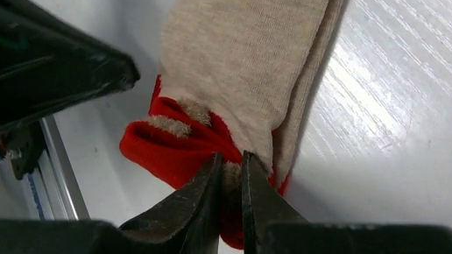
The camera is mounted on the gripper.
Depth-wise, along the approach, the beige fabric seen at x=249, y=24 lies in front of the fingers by 38 millimeters.
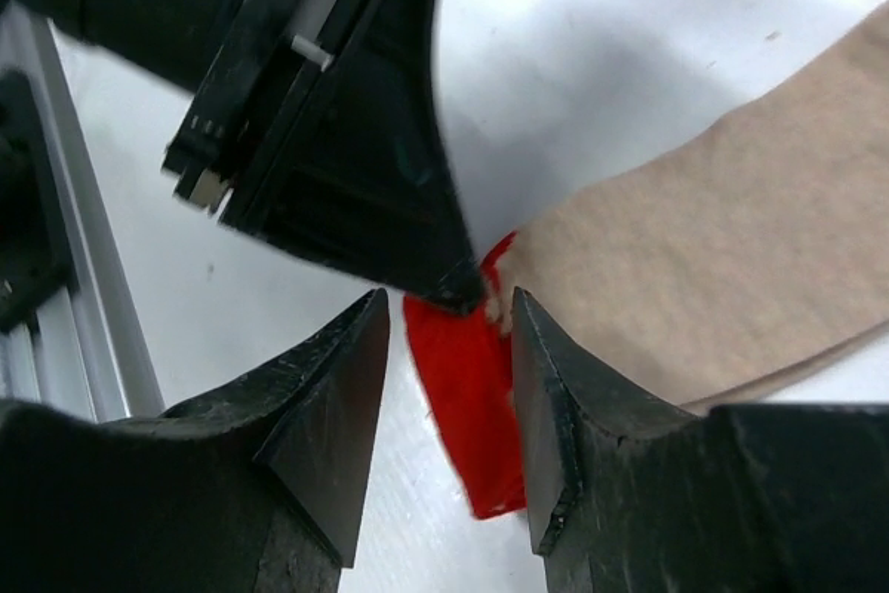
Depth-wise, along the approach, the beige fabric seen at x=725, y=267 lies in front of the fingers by 28 millimeters.
